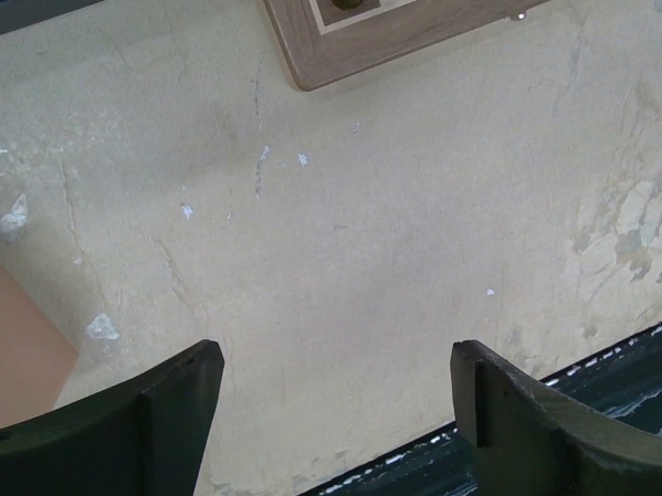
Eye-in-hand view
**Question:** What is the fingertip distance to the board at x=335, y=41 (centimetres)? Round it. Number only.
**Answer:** 16

